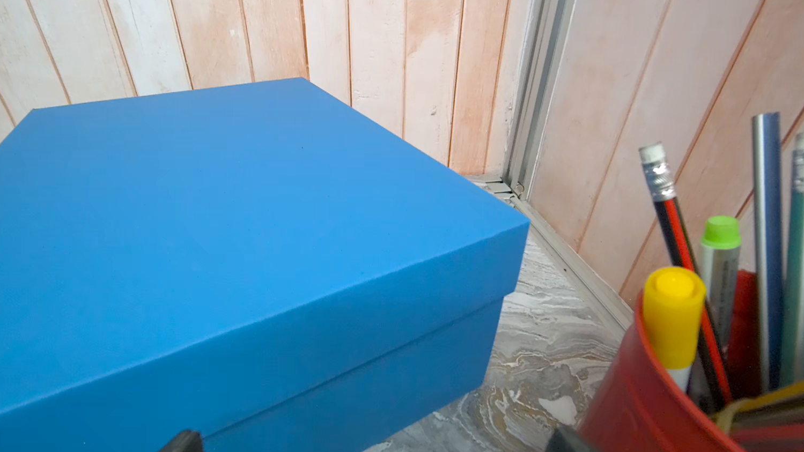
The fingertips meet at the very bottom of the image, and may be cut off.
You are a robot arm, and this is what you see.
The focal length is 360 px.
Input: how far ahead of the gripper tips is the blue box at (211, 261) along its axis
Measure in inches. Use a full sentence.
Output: Along the tool axis, the blue box at (211, 261) sits beyond the tool tip by 2.4 in.
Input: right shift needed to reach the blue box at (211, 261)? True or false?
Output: False.
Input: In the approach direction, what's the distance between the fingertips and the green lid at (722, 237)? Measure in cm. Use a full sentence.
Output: Only counting the approach direction, the green lid at (722, 237) is forward of the fingertip plane by 5.5 cm.
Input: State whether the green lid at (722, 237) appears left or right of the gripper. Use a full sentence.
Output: To center on the green lid at (722, 237), the arm must translate right.
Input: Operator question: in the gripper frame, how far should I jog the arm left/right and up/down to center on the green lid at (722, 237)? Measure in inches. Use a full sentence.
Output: In the gripper frame, pointing the fingers straight at the green lid at (722, 237) calls for a shift of 4.8 in right and 1.3 in up.
